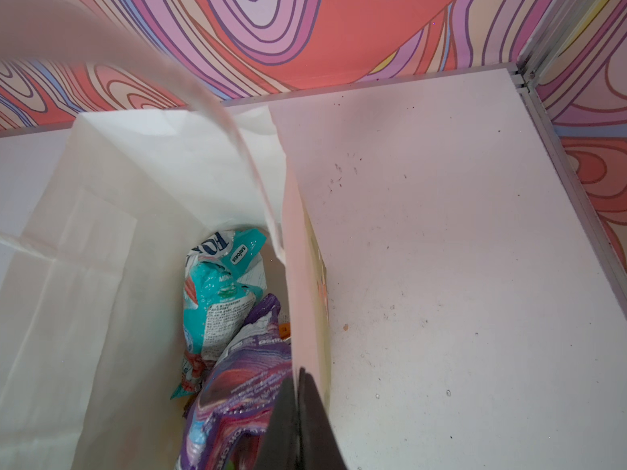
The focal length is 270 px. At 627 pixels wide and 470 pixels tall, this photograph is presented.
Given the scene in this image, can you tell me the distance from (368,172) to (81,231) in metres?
0.362

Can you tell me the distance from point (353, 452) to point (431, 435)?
0.086 m

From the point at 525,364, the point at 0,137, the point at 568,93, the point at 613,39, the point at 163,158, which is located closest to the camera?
the point at 163,158

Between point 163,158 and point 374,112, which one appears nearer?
point 163,158

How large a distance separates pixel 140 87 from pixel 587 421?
0.779 m

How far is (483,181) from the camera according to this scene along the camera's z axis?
1.342ft

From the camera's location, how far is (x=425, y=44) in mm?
476

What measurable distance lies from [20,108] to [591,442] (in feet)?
3.263

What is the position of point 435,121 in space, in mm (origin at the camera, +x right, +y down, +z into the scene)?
(195, -173, 455)

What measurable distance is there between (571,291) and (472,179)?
0.563ft

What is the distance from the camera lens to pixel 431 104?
0.468 meters

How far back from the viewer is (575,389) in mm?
310

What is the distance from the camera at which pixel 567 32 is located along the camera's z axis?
449 millimetres

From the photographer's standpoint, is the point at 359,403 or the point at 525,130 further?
the point at 525,130

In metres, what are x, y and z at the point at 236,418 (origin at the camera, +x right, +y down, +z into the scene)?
(-0.048, 0.107, 0.164)

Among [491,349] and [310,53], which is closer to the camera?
[491,349]

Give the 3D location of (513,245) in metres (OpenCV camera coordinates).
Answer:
(0.258, 0.013, 0.371)

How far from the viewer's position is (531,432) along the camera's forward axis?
0.297 m

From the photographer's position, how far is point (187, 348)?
259 mm

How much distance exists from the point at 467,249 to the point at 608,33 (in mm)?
340

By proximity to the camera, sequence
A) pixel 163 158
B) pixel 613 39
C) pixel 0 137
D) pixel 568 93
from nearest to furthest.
pixel 163 158 → pixel 613 39 → pixel 568 93 → pixel 0 137

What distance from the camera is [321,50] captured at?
1.528ft

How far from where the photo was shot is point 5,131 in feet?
1.724
